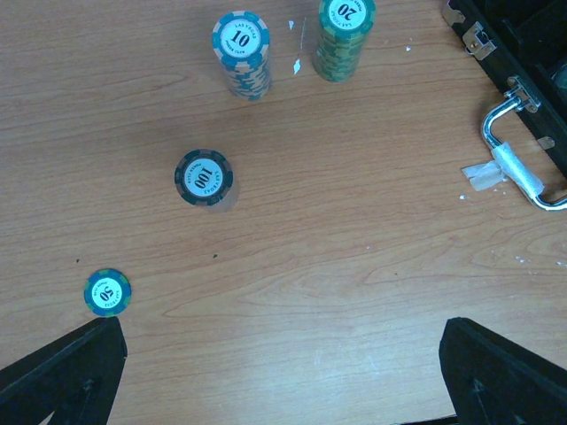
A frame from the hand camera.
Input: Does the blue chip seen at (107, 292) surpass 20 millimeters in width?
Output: Yes.
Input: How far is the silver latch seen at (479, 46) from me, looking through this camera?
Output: It's about 286 millimeters away.
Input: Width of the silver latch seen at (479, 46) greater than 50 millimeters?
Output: No.
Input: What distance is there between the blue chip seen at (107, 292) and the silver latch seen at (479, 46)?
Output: About 375 millimeters apart.
